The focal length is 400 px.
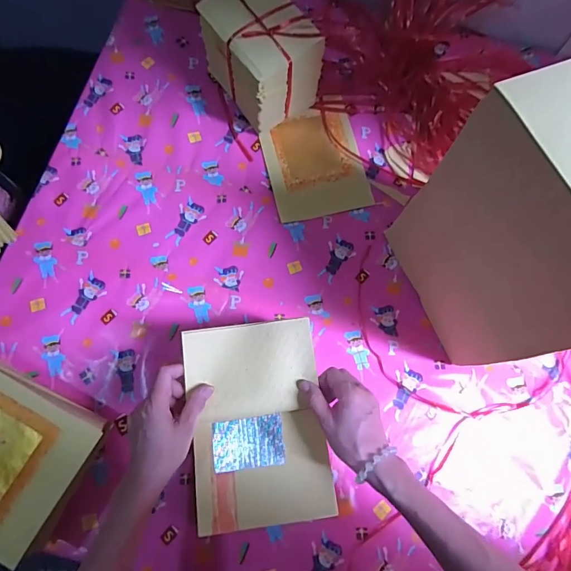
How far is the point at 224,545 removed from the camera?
1.753 ft

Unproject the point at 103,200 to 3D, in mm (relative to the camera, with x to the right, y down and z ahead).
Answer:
(-292, -137, 646)

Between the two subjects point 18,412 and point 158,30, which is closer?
point 18,412

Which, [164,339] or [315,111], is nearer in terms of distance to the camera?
[164,339]

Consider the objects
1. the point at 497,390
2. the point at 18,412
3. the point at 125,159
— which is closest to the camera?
the point at 18,412

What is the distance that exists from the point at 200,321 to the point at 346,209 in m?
0.29

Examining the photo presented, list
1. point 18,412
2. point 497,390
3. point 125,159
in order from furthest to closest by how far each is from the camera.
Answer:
point 125,159
point 497,390
point 18,412

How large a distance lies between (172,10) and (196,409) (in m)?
0.69

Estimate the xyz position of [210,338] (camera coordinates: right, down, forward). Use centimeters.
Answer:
(-9.1, 6.4, 48.8)

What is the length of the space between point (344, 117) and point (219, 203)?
26.7 cm

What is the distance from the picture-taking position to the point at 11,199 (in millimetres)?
719

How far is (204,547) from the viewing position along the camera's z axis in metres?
0.53

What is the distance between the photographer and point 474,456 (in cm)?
56.6

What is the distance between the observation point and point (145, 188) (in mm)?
650

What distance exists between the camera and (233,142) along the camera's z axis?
2.235ft

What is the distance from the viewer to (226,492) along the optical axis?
1.553 ft

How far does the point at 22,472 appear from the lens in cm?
46.6

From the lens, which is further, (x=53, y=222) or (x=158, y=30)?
(x=158, y=30)

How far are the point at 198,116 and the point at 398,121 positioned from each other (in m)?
0.34

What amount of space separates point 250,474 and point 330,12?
0.78 m

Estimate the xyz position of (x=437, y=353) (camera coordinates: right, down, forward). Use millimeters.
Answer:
(229, 103, 605)

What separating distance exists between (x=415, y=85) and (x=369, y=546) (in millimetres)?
716

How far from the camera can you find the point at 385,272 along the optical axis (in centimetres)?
63.6
